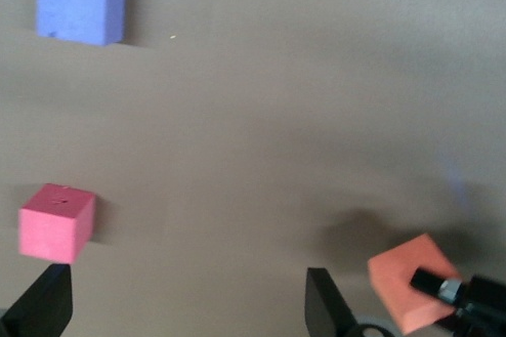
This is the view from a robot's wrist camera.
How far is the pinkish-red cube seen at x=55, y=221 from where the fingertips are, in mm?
300 millimetres
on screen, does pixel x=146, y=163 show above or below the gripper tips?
above
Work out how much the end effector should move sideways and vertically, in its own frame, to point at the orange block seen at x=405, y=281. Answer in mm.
right 193 millimetres / down 92 millimetres
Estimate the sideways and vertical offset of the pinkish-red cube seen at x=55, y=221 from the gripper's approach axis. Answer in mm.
left 158 millimetres / down 47 millimetres
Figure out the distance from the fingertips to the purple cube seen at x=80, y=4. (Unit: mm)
273 millimetres
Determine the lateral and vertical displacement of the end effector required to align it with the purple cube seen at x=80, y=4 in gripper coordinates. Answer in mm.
left 106 millimetres / up 163 millimetres
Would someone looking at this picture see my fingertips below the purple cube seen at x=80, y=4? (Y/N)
Y
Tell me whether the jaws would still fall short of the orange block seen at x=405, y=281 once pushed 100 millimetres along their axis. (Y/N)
Y
